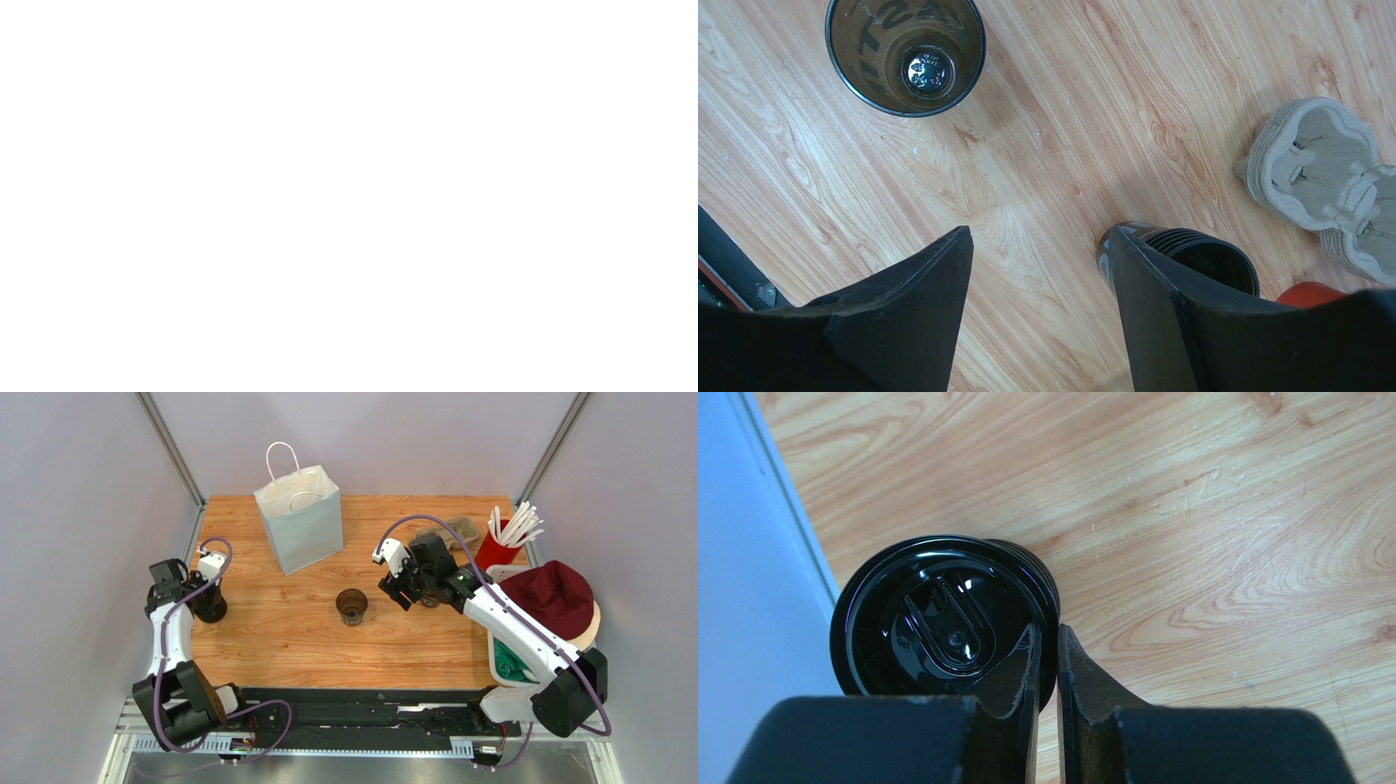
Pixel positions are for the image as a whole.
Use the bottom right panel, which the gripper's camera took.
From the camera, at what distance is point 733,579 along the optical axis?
265 mm

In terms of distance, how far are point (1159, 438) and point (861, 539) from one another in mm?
222

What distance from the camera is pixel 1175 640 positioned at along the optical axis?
0.240 m

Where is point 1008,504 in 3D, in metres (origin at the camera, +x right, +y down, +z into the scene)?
(-0.030, -0.060, 0.244)

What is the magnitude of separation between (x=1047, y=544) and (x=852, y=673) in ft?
0.480

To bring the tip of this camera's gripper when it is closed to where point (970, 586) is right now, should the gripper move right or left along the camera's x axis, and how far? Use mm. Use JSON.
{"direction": "left", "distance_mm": 33}

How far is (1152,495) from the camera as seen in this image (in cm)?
23.0

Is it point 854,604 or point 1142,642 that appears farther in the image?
point 1142,642

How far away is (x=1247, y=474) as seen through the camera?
221mm

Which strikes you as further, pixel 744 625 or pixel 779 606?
pixel 779 606

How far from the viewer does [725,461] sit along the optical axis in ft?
0.956

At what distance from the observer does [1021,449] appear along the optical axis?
23.8 cm

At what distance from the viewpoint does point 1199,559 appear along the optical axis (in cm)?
23.1

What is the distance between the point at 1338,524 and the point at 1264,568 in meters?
0.050

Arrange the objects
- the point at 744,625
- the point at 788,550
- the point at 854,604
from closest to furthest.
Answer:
the point at 854,604 → the point at 744,625 → the point at 788,550

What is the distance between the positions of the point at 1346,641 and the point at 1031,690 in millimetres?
241

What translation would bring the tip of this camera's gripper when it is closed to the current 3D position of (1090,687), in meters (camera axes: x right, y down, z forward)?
(0.010, 0.004, -0.066)

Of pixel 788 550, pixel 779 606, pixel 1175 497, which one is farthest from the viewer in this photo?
pixel 788 550

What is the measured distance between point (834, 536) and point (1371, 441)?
362 mm

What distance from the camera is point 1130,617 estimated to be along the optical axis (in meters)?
0.242

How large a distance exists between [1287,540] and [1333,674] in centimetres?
9.4

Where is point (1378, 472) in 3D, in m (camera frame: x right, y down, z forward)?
(0.196, -0.071, 0.211)

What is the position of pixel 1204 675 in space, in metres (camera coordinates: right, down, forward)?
(0.104, 0.057, 0.241)

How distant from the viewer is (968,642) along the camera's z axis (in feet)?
0.496

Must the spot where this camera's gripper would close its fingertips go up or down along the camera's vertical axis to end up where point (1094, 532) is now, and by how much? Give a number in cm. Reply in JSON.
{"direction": "up", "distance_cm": 5.9}

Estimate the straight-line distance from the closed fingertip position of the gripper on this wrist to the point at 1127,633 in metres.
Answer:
0.109

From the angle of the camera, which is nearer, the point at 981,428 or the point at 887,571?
the point at 887,571
